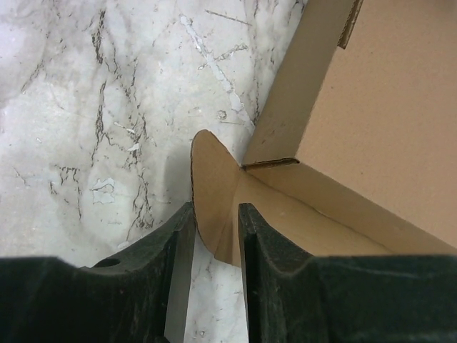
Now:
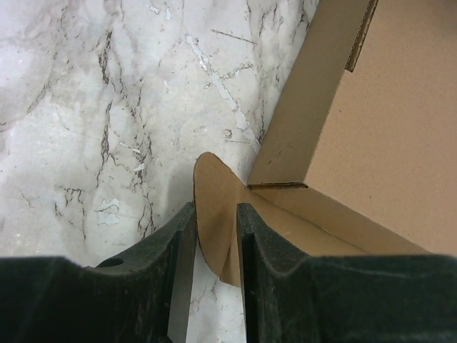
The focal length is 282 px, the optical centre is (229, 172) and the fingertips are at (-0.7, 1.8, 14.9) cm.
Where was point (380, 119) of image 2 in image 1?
[373, 97]
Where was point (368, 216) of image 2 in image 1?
[360, 192]
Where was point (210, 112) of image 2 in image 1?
[204, 93]
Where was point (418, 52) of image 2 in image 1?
[413, 30]
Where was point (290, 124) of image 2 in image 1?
[284, 104]
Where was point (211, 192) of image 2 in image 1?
[207, 170]
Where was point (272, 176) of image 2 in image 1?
[265, 155]
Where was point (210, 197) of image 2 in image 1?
[207, 175]
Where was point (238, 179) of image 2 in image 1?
[233, 159]
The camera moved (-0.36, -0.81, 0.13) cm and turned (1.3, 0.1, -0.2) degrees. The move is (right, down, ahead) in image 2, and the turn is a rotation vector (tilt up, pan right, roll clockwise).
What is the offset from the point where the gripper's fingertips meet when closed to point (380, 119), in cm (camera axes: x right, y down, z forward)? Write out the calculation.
Same point in image 1: (373, 97)
Lens distortion: small
Corrected for the turn = (373, 97) rotated by (-1.3, -0.1, 0.2) degrees = (372, 104)
Parallax in y = 104 - 119 = -15 px
Pixels from centre = 104 - 172 = -68 px
Depth = (focal length * move down - pixels from centre * move ahead) / parallax = (282 * (-0.81) - (-68) * 0.13) / (-15) = (-228.42 - (-8.84)) / (-15) = -219.58 / (-15) = 14.6 cm
Right of the camera = (x - centre x) * depth / focal length = (380 - 229) * 14.6 / 282 = 7.8 cm
Down from the camera = (y - centre y) * depth / focal length = (119 - 172) * 14.6 / 282 = -2.7 cm
Offset = (right, down, depth) - fingertips = (7.8, -2.7, 14.6) - (-0.7, 1.8, 14.9) = (8.5, -4.5, -0.3) cm
Is that point where the fingertips would close? no
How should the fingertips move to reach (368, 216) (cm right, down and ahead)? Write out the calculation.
Same point in image 1: (360, 192)
Lens distortion: small
Corrected for the turn = (360, 192) rotated by (-1.3, -0.1, 0.2) degrees = (360, 199)
Parallax in y = 199 - 216 = -17 px
Pixels from centre = 199 - 172 = 27 px
Depth = (focal length * move down - pixels from centre * move ahead) / parallax = (282 * (-0.81) - 27 * 0.13) / (-17) = (-228.42 - 3.51) / (-17) = -231.93 / (-17) = 13.6 cm
Right of the camera = (x - centre x) * depth / focal length = (368 - 229) * 13.6 / 282 = 6.7 cm
Down from the camera = (y - centre y) * depth / focal length = (216 - 172) * 13.6 / 282 = 2.1 cm
Offset = (right, down, depth) - fingertips = (6.7, 2.1, 13.6) - (-0.7, 1.8, 14.9) = (7.4, 0.3, -1.3) cm
Is that point where the fingertips would close? no
